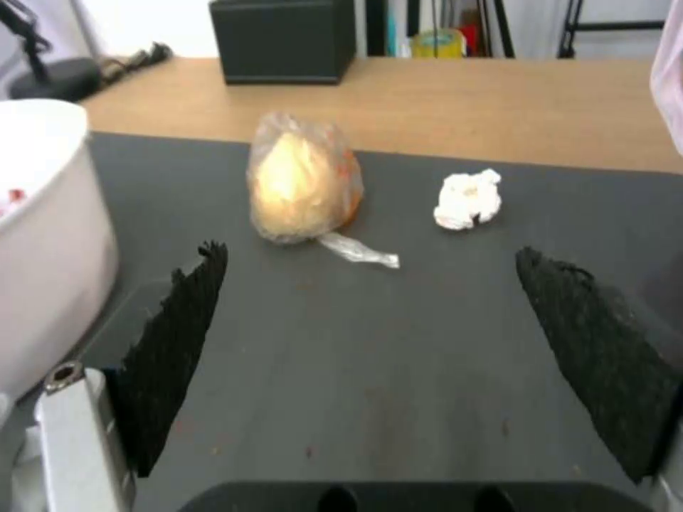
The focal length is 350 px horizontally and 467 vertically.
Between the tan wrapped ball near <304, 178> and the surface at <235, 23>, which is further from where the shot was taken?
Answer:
The surface at <235, 23>
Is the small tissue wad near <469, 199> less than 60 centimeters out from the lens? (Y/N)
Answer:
Y
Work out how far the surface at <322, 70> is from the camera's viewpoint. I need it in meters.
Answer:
About 0.524 meters
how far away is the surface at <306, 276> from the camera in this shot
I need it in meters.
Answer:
About 0.266 meters
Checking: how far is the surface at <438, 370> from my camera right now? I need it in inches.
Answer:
About 8.3 inches
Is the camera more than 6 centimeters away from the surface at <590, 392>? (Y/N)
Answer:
Y
